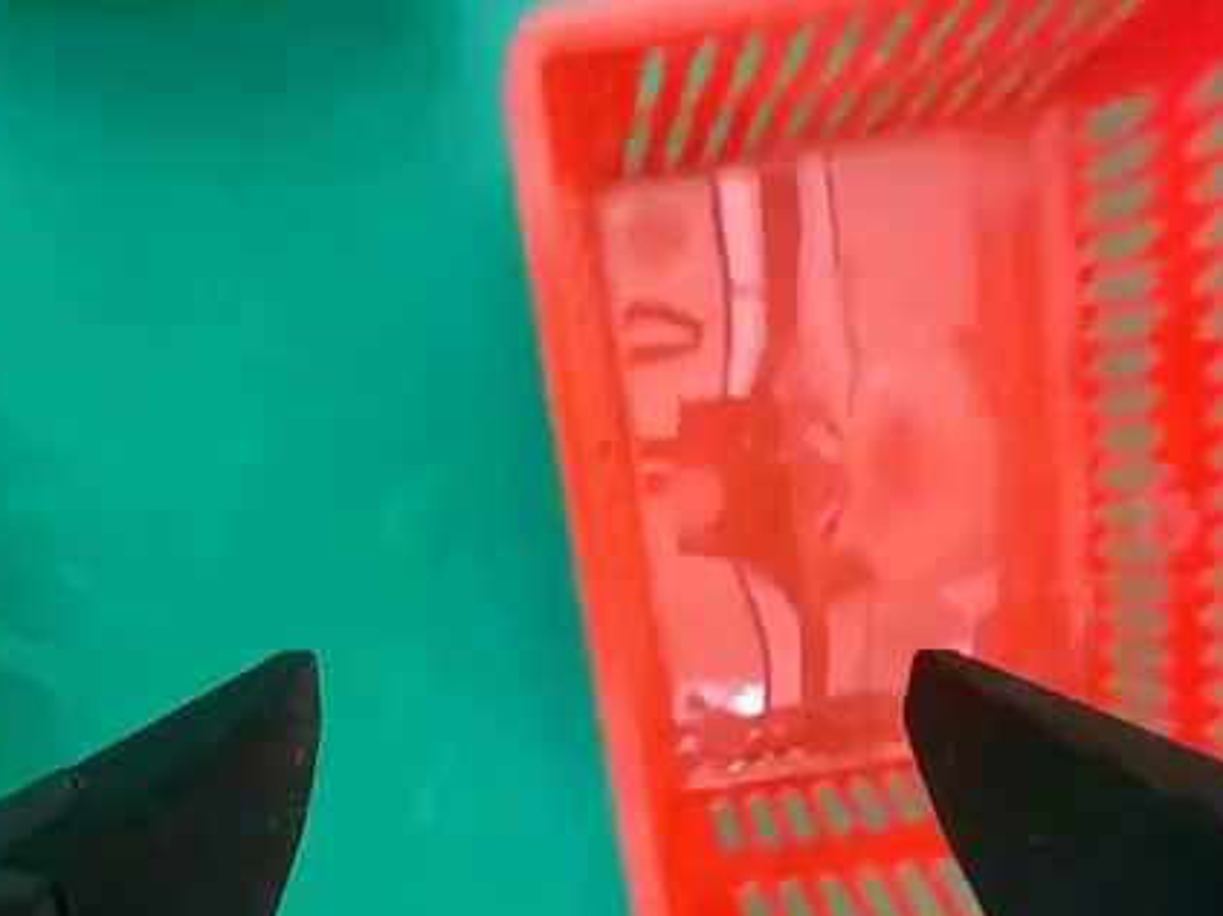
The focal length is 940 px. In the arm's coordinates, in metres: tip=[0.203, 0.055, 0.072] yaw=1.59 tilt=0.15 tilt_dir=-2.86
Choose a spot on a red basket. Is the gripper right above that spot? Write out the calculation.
Red basket: at (954, 497)
Where the gripper would land: (594, 535)
Error right in the picture ≈ 0.070 m
Error up in the picture ≈ 0.009 m
Picture right, in the arm's axes = (cos(yaw), sin(yaw)) = (cos(1.59), sin(1.59)) = (-0.019, 1.000)
Picture up, in the arm's axes = (-sin(yaw), cos(yaw)) = (-1.000, -0.019)
Move = error right × picture right + error up × picture up = 0.070 × (-0.019, 1.000) + 0.009 × (-1.000, -0.019) = (-0.010, 0.070) m
Goal = tip + move = (0.203, 0.055) + (-0.010, 0.070) = (0.193, 0.125) m
Distance to move = √((-0.010)² + 0.070²) = 0.071 m
Lined up (within 0.02 m)? 0.071 ≥ 0.02, so no
